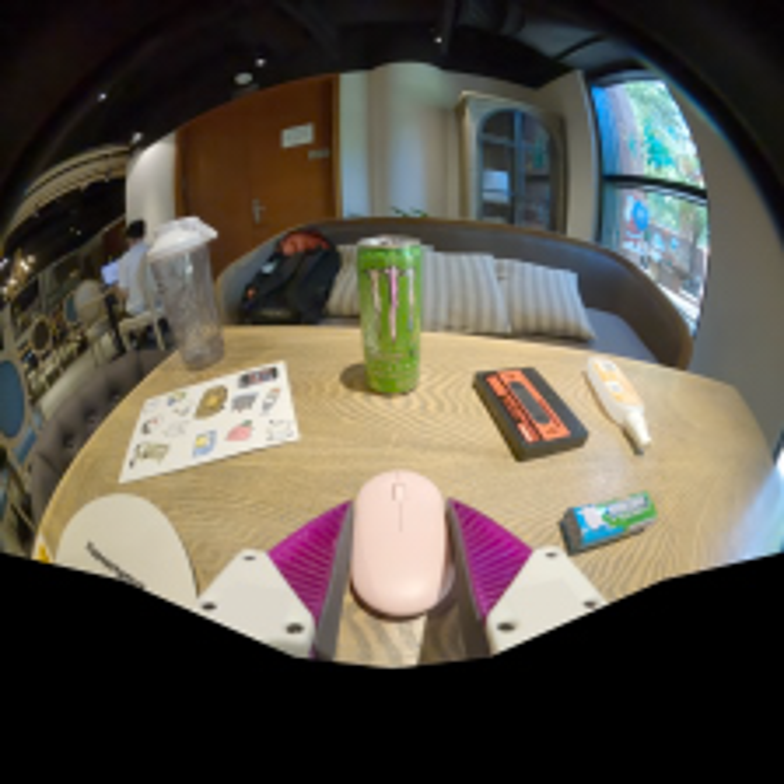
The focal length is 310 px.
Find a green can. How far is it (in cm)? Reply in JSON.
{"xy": [386, 267], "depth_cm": 23.8}
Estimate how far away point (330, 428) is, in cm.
27.6
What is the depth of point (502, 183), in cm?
182.7
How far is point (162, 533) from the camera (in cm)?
16.7
